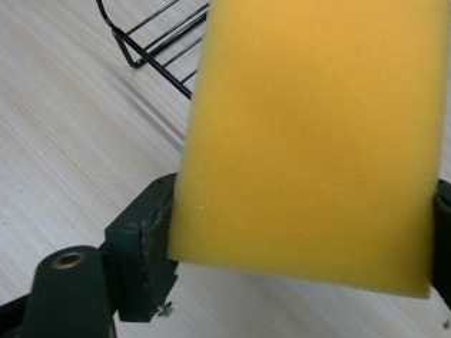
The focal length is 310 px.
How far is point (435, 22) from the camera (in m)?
0.08
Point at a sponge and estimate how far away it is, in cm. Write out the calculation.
Position in the image: (308, 175)
Endpoints: (189, 128), (439, 149)
Apparent size = √((439 - 189)² + (149 - 128)²) = 251 px
Real size ≈ 6.6 cm
Distance from the camera = focal length × real size / apparent size = 310 × 6.6 / 251 = 8.2 cm
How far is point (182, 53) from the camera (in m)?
0.24
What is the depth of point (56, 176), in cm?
20.4
